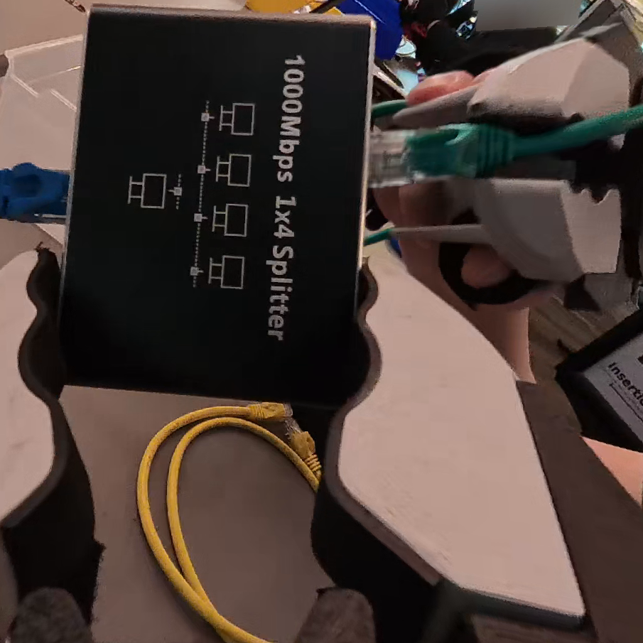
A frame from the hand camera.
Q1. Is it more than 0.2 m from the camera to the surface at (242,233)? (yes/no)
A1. no

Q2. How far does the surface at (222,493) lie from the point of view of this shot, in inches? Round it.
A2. 14 in.

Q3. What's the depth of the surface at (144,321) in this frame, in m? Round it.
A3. Close to 0.11 m.

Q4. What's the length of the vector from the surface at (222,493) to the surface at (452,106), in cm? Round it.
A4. The distance is about 28 cm.

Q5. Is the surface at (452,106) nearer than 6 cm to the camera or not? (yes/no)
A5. no

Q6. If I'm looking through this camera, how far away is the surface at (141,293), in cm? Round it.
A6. Somewhere near 11 cm.

